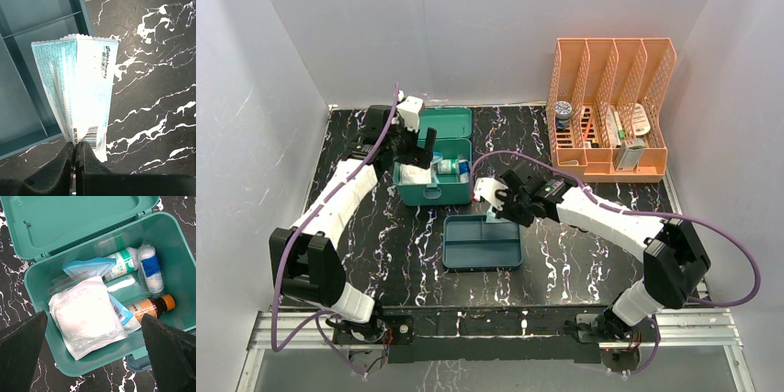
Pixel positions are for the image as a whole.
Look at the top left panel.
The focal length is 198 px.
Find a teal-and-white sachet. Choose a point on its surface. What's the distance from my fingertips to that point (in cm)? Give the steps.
Where the fingertips would meet: at (76, 144), depth ~ 14.9 cm
Teal-and-white sachet: at (79, 85), depth ~ 13.6 cm
Ahead = object depth - fingertip depth = 13.6 - 14.9 = -1.3 cm
Right of the fingertips ~ 0.3 cm
Down from the fingertips ~ -4.2 cm
Total distance = sqrt(ahead**2 + right**2 + down**2) = sqrt((-1.3)**2 + 0.3**2 + (-4.2)**2) = 4.4 cm
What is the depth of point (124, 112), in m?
0.252
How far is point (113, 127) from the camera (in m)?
0.257
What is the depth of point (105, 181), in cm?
3.3
